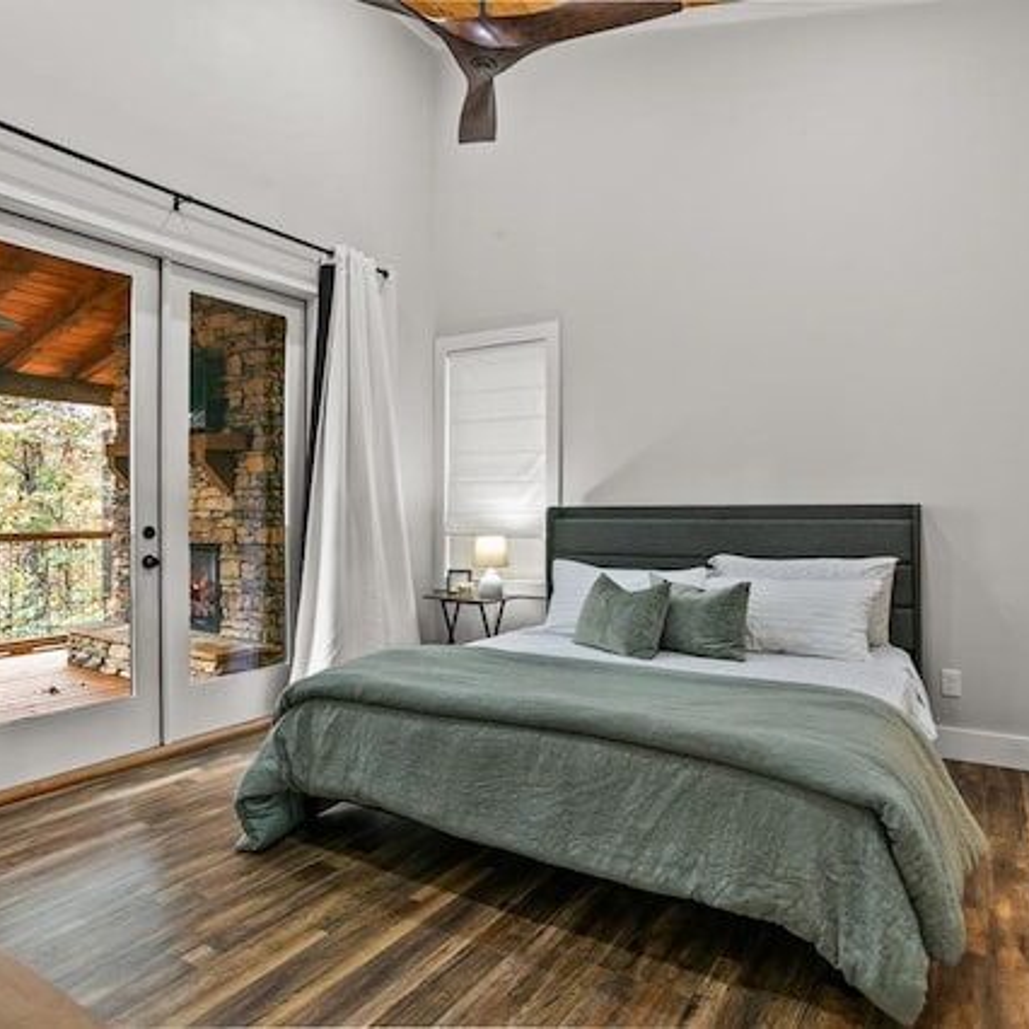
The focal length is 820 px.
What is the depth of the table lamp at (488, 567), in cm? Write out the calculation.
Endpoints: (490, 535), (490, 600)
Physical span ≈ 36.3 cm
Apparent span = 600 - 535 = 65 px
Depth = focal length * physical span / apparent span = 820 * 36.3 / 65 = 457.9 cm
